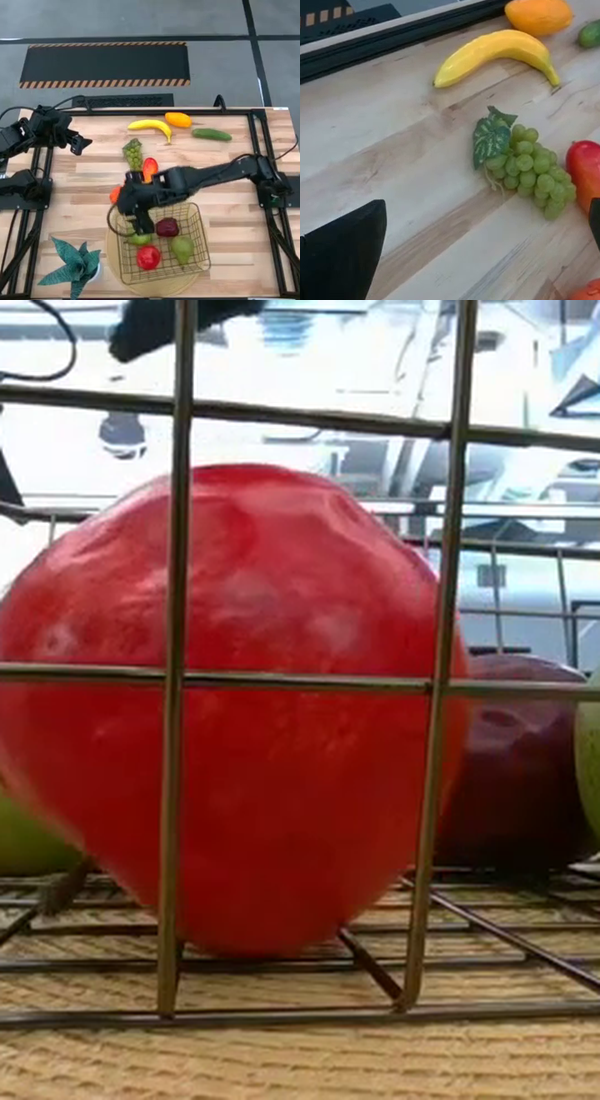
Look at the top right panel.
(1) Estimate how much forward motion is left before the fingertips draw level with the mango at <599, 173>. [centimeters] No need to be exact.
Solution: Close to 21 centimeters.
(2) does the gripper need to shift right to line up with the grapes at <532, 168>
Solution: Yes.
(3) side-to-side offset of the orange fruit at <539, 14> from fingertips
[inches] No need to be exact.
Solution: For the orange fruit at <539, 14>: 4 inches right.
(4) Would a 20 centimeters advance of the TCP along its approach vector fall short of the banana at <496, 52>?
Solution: Yes.
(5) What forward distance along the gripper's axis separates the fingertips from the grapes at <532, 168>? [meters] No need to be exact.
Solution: Still 0.20 meters.
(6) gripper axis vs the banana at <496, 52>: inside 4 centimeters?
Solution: No.
